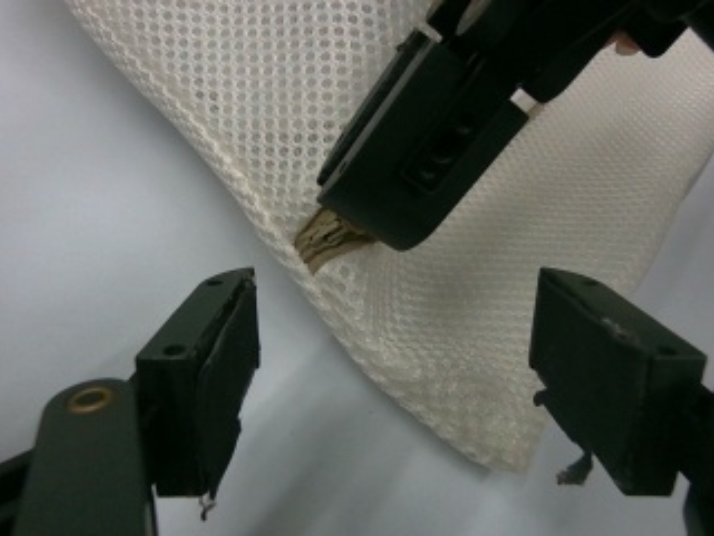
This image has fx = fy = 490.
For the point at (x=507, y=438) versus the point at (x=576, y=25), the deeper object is the point at (x=507, y=438).
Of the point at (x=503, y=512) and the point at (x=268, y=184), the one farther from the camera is the point at (x=268, y=184).
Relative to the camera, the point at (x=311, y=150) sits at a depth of 0.139 metres.
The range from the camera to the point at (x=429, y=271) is 0.150 metres.
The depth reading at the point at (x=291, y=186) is 0.138 metres.
